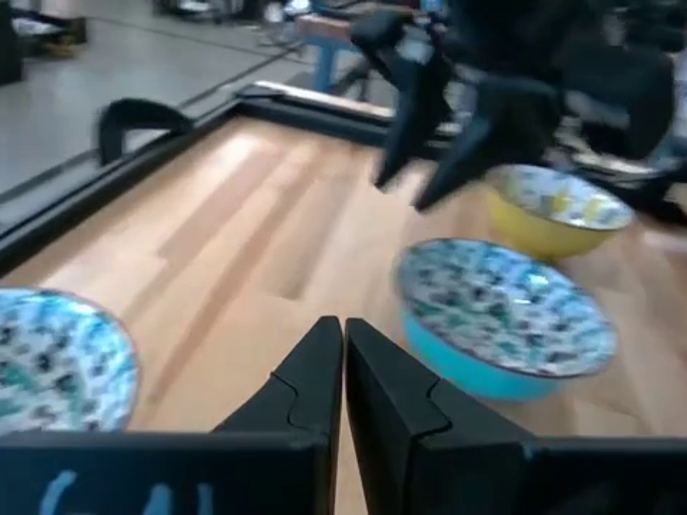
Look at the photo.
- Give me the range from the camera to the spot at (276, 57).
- 448.1 centimeters.
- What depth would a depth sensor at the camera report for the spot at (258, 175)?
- 46.8 centimeters.
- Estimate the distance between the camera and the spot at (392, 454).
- 7.0 centimeters.
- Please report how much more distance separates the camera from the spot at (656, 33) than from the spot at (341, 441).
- 104.9 centimeters.
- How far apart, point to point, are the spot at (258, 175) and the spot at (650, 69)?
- 34.6 centimeters.
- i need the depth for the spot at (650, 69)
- 19.0 centimeters.
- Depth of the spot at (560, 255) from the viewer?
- 40.3 centimeters.
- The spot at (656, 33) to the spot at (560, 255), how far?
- 123.4 centimeters.
